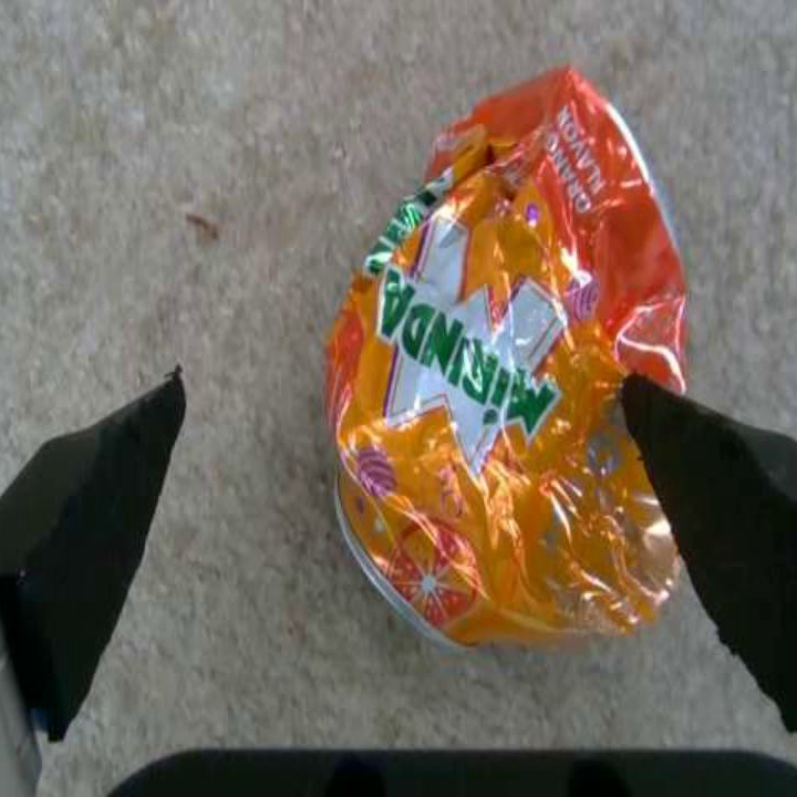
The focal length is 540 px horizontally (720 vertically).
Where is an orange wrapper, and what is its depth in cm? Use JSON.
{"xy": [521, 283], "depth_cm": 11.6}
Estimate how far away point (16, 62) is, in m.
0.170
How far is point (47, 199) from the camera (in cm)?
16.7
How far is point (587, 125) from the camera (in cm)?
11.9
